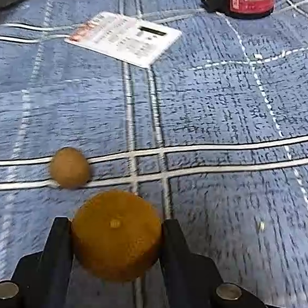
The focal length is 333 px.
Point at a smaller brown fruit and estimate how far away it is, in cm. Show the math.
Position in the image: (71, 167)
Edges: (48, 168), (90, 168)
Span in the image = 90 - 48 = 42 px
Physical span ≈ 2.1 cm
Distance from the camera = focal length × physical span / span in the image = 333 × 2.1 / 42 = 16.7 cm
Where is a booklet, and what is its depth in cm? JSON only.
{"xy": [125, 37], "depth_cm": 25.8}
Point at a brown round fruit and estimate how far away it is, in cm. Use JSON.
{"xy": [116, 235], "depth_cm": 10.4}
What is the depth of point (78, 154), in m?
0.17
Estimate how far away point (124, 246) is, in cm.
10.3
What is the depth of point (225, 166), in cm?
16.8
